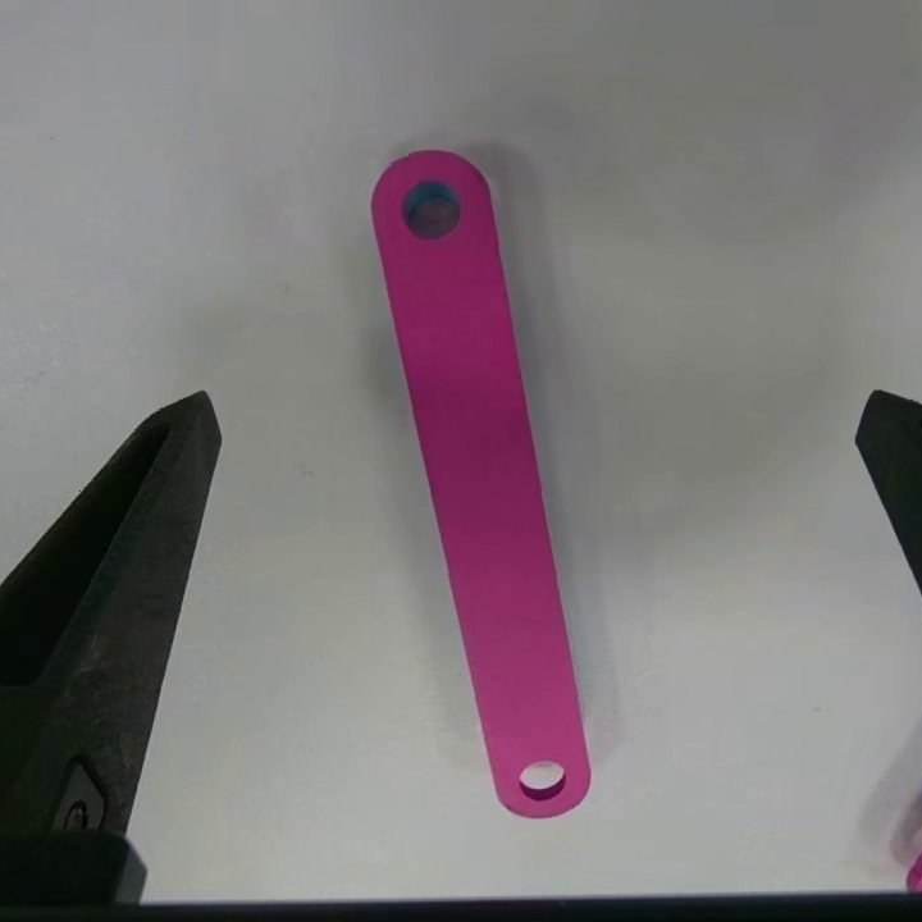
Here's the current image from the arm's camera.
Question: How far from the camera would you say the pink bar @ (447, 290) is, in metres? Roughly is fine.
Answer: The camera is 0.14 m from the pink bar @ (447, 290).

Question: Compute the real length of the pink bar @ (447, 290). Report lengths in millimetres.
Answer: About 130 mm, I think.

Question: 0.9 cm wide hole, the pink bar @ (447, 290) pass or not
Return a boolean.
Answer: false

